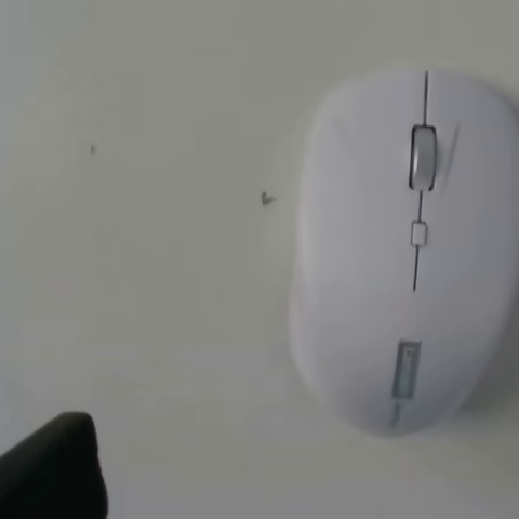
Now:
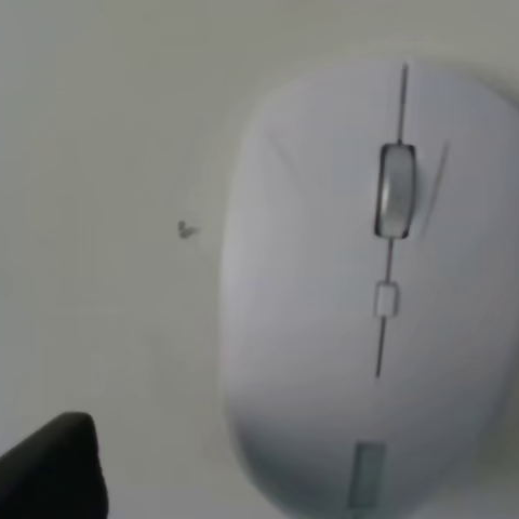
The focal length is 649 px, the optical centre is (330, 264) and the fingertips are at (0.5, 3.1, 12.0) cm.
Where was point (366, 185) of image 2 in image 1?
[401, 154]
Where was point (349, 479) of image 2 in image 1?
[394, 370]
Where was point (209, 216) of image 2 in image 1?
[284, 188]
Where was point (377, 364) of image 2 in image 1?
[414, 280]
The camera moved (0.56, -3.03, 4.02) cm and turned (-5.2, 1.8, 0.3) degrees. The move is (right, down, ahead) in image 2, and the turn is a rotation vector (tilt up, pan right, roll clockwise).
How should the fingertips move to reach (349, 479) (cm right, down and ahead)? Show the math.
In image 1: (394, 370)
Lens distortion: small
Corrected for the turn = (394, 370) rotated by (5.2, -1.8, -0.3) degrees = (373, 310)
Disparity in y = 310 − 479 = -169 px
Pixels from centre = 310 − 264 = 46 px
Depth = (focal length × move down − pixels from centre × move ahead) / disparity = (649 × (-3.03) − 46 × 4.02) / (-169) = (-1966.47 − 184.92) / (-169) = -2151.39 / (-169) = 12.7 cm
Right of the camera = (x − centre x) × depth / focal length = (349 − 330) × 12.7 / 649 = 0.4 cm
Down from the camera = (y − centre y) × depth / focal length = (479 − 264) × 12.7 / 649 = 4.2 cm
Offset = (right, down, depth) − fingertips = (0.4, 4.2, 12.7) − (0.5, 3.1, 12.0) = (-0.1, 1.1, 0.7) cm
Between the fingers? maybe
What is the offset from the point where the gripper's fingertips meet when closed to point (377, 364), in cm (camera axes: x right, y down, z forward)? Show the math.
In image 1: (414, 280)
Lens distortion: small
Corrected for the turn = (414, 280) rotated by (5.2, -1.8, -0.3) degrees = (393, 221)
Disparity in y = 221 − 364 = -143 px
Pixels from centre = 221 − 264 = -43 px
Depth = (focal length × move down − pixels from centre × move ahead) / disparity = (649 × (-3.03) − (-43) × 4.02) / (-143) = (-1966.47 − (-172.86)) / (-143) = -1793.61 / (-143) = 12.5 cm
Right of the camera = (x − centre x) × depth / focal length = (377 − 330) × 12.5 / 649 = 0.9 cm
Down from the camera = (y − centre y) × depth / focal length = (364 − 264) × 12.5 / 649 = 1.9 cm
Offset = (right, down, depth) − fingertips = (0.9, 1.9, 12.5) − (0.5, 3.1, 12.0) = (0.4, -1.2, 0.5) cm
Between the fingers? maybe
